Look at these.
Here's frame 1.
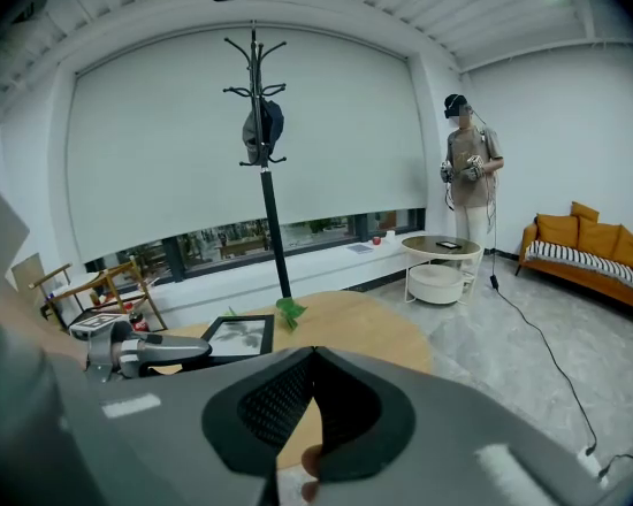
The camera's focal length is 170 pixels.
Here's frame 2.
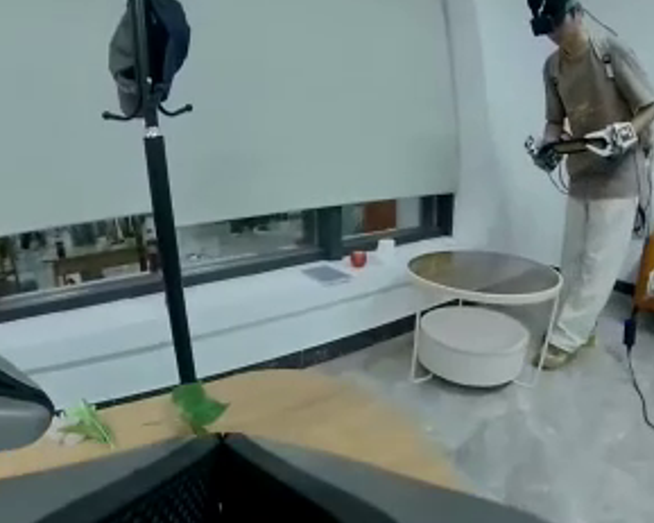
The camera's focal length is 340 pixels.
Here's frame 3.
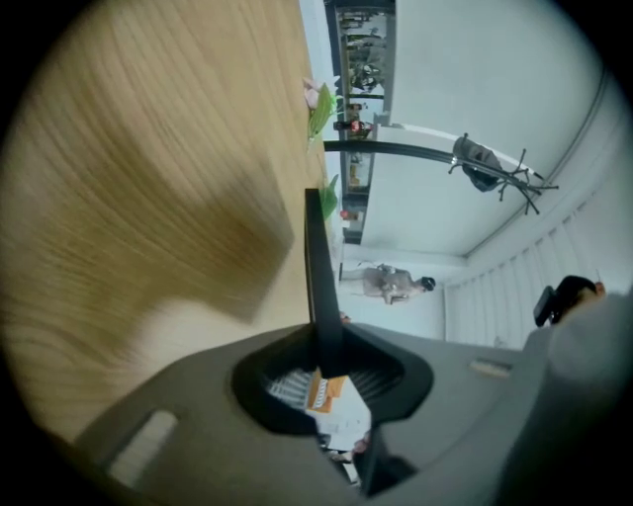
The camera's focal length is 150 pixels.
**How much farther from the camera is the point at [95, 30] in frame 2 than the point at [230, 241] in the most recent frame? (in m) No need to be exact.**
0.8 m

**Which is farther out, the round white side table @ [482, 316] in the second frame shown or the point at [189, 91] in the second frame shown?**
The round white side table @ [482, 316] in the second frame shown

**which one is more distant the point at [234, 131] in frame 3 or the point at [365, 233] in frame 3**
The point at [365, 233] in frame 3

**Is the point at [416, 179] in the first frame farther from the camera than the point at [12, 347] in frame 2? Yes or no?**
Yes

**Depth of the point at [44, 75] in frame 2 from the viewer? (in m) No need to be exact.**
Approx. 0.8 m

